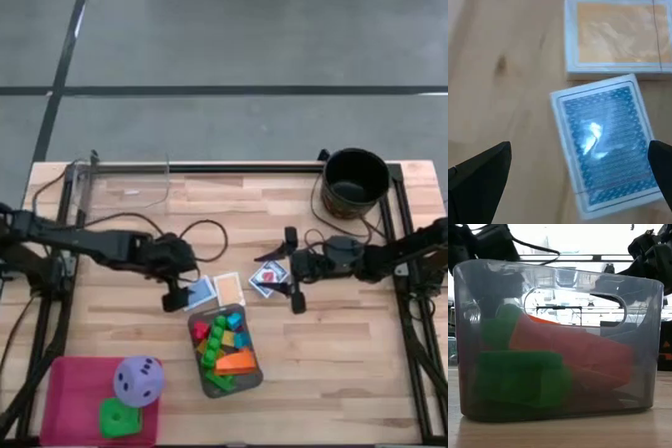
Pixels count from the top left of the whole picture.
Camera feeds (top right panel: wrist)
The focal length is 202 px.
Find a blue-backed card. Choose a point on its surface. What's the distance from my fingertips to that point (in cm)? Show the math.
Where the fingertips would meet: at (581, 148), depth ~ 11.0 cm
Blue-backed card: at (608, 146), depth ~ 13.8 cm
Forward = object depth - fingertip depth = 13.8 - 11.0 = 2.8 cm
Right of the fingertips ~ 2.1 cm
Down from the fingertips ~ 0.3 cm
Straight-line distance = sqrt(forward**2 + right**2 + down**2) = sqrt(2.8**2 + 2.1**2 + 0.3**2) = 3.5 cm
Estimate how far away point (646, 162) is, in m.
0.137
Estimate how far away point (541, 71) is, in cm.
16.7
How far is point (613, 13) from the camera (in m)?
0.163
